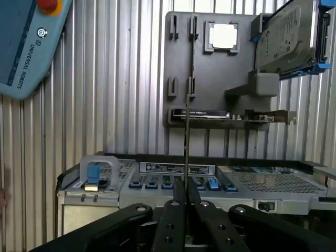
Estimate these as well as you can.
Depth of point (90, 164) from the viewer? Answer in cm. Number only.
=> 26.3
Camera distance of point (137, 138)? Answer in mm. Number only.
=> 401
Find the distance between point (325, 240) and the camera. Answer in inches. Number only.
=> 2.9
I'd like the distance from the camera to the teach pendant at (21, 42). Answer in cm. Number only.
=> 34.7
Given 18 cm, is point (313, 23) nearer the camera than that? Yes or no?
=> no
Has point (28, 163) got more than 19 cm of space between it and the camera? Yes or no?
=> yes
